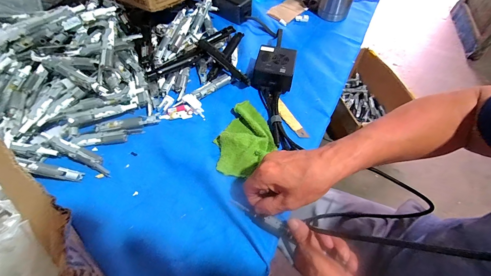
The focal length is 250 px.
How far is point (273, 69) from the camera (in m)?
0.460
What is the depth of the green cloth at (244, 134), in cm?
41.2
